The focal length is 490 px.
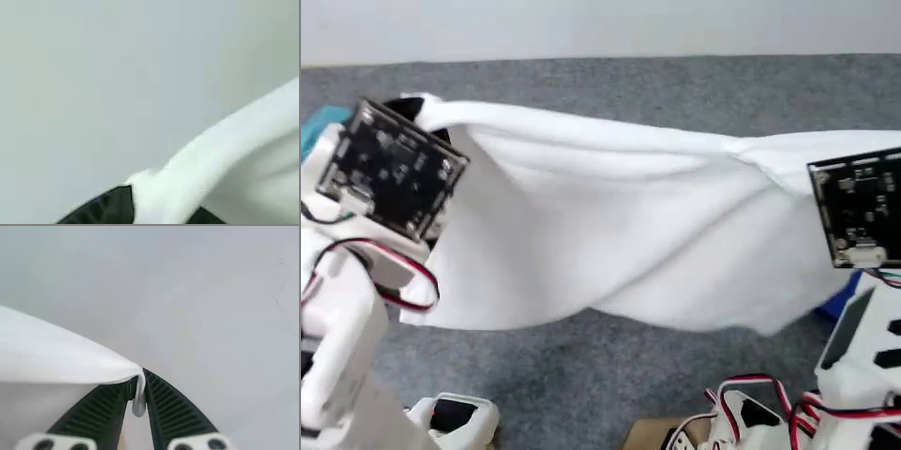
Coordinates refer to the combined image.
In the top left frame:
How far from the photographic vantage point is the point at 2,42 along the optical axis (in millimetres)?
508

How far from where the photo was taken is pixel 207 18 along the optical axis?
1.783ft

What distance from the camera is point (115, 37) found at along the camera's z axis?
533 mm

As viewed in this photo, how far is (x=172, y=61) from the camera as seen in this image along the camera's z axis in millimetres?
553

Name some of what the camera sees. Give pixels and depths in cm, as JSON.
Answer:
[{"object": "pale wall", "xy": [42, 20], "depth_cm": 50.6}]

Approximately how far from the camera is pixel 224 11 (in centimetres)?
54.3

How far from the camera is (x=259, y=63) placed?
0.57 m

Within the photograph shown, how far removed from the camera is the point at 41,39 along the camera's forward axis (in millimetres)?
516

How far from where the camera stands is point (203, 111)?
1.891 feet

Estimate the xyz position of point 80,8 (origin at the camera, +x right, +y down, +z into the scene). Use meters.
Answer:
(-0.072, -0.108, 0.509)
